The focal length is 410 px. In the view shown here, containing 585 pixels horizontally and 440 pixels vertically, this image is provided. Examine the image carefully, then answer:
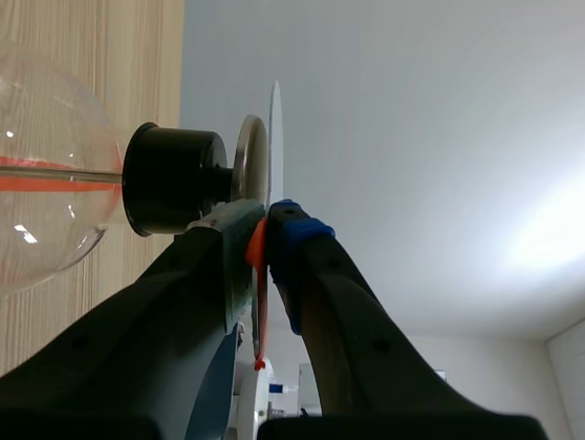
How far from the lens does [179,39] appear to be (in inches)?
19.63

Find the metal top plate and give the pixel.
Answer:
[248,162]

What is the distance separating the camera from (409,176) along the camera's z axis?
135.6 cm

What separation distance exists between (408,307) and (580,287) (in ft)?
2.846

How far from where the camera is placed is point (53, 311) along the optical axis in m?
0.292

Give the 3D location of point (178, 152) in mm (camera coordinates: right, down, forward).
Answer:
(-37, -22, 135)

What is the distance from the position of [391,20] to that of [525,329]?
90.40 inches

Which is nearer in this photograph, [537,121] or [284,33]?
[284,33]

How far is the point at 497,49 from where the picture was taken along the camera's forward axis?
953 millimetres

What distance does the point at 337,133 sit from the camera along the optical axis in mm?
1204

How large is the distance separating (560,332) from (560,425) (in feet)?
1.769

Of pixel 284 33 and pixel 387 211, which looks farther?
pixel 387 211

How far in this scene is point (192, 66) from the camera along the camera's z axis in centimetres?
100.9

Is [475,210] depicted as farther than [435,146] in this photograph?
Yes

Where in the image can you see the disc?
(275, 130)

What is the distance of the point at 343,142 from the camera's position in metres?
1.232

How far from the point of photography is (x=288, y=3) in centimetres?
87.4

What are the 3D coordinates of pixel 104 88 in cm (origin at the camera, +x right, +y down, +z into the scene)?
(-15.5, -10.8, 33.7)

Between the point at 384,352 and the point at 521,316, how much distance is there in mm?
2685
